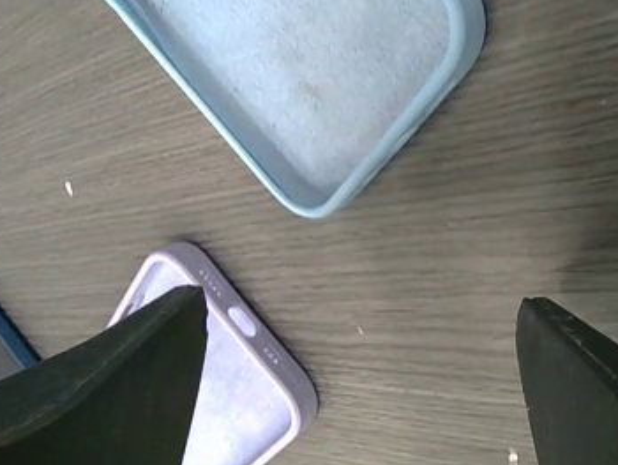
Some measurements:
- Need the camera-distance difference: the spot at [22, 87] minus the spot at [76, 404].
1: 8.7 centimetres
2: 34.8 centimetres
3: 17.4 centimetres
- 3
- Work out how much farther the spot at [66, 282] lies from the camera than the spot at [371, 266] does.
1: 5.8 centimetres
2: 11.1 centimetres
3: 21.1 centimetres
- 2
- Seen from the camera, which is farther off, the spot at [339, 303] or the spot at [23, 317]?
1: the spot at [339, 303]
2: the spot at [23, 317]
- 2
